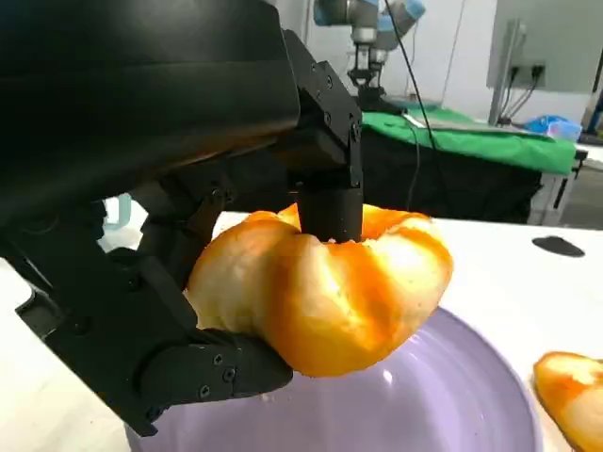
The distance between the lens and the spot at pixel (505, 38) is 1174 mm.
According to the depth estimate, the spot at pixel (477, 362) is 217 mm from the camera.
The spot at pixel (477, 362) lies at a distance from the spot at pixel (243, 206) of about 653 mm.
